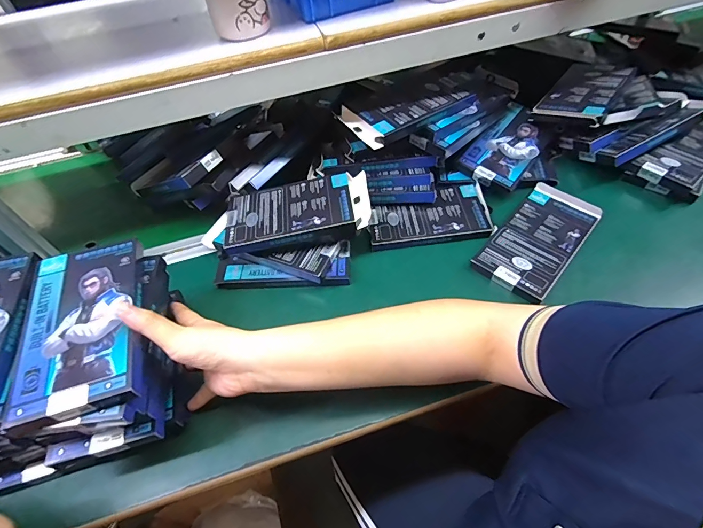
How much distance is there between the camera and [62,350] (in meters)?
0.317

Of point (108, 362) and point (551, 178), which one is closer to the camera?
point (108, 362)

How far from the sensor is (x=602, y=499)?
21.9 cm

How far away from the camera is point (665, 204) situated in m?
0.535

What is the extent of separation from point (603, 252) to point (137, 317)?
547 mm

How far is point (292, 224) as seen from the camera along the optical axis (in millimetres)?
466

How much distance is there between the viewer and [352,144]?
1.745 feet

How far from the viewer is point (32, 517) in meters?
0.388

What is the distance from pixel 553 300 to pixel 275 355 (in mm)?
353

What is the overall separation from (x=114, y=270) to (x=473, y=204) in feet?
1.475

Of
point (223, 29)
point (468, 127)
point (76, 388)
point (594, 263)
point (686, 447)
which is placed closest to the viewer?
point (686, 447)

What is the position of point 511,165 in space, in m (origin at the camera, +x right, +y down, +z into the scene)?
(0.235, -0.144, 0.552)

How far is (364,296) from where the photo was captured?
0.506m

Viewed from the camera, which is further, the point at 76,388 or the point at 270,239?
the point at 270,239

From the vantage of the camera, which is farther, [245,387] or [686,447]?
[245,387]

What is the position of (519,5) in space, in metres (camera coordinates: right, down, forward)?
(0.201, -0.308, 0.449)

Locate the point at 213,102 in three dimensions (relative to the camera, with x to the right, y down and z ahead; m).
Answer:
(-0.166, -0.194, 0.452)

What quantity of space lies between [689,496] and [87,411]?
392 mm

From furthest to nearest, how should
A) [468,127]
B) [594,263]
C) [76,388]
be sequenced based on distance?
[468,127] > [594,263] > [76,388]

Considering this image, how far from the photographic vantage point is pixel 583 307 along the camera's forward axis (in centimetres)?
30.5

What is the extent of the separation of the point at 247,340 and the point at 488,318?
8.47 inches

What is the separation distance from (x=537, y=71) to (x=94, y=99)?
26.70 inches

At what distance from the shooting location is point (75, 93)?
0.388 metres
